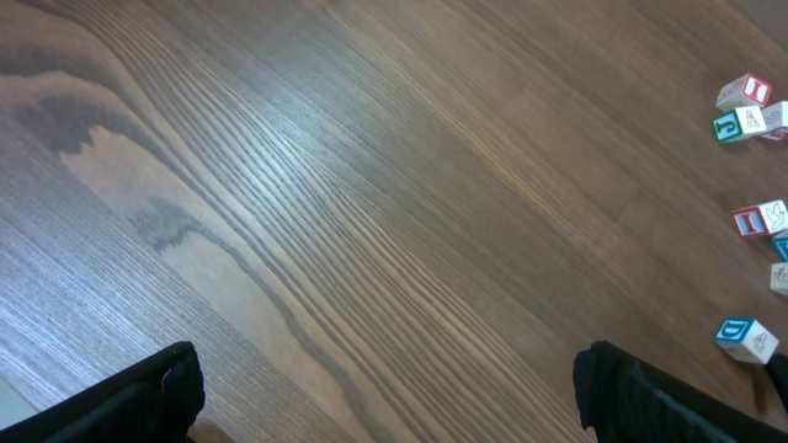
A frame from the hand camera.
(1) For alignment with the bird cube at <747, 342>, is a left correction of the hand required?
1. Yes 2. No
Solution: 2. No
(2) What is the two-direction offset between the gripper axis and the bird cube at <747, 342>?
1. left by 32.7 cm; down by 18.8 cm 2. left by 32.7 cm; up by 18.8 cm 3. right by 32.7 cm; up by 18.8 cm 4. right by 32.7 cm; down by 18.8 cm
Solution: 4. right by 32.7 cm; down by 18.8 cm
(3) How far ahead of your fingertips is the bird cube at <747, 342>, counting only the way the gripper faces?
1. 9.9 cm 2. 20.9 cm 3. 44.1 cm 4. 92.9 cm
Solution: 2. 20.9 cm
